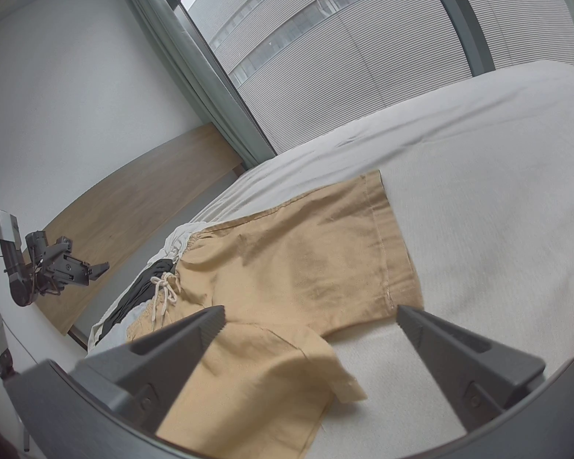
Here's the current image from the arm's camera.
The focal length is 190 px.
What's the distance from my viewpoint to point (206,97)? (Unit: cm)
Approximately 108.4 cm

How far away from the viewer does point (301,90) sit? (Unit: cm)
Approximately 96.3 cm

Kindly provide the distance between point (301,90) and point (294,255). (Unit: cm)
Approximately 112.1 cm

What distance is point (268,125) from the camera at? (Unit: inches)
Approximately 47.7 in

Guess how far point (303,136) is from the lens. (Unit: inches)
Approximately 45.5 in

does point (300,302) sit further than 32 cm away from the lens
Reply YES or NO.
NO

